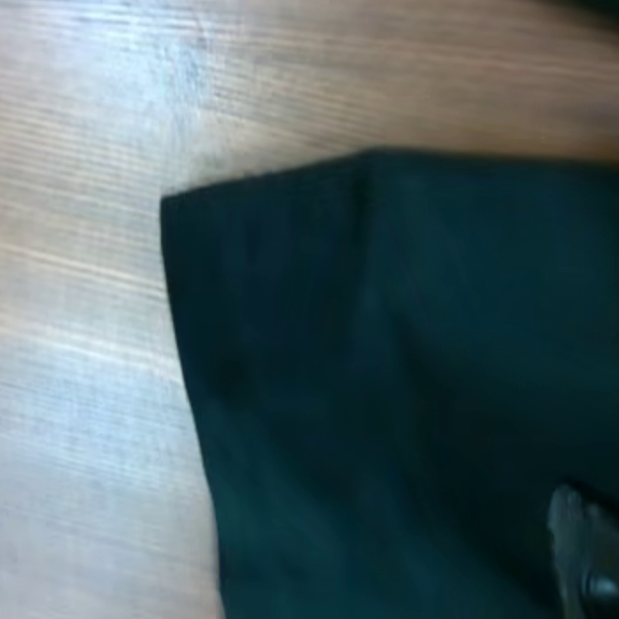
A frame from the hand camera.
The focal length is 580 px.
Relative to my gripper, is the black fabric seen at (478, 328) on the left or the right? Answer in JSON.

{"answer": "right"}

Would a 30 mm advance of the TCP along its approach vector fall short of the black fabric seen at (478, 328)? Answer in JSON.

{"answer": true}

